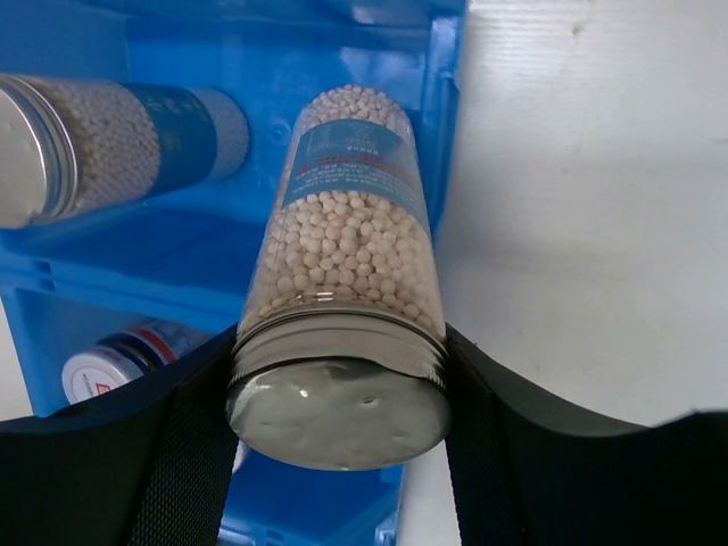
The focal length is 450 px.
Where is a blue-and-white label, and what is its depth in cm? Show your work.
Position in the image: (345, 154)
Endpoints: (294, 158), (418, 176)
Size in pixels = √((418 - 294)² + (176 - 158)²) = 125 px
Actual size ≈ 4.6 cm
Depth = focal length · actual size / size in pixels = 450 · 4.6 / 125 = 16.6 cm
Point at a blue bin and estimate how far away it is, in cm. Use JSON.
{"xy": [171, 256], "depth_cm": 25.0}
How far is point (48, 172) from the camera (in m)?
0.161
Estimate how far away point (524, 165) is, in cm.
25.8
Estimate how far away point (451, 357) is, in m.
0.119
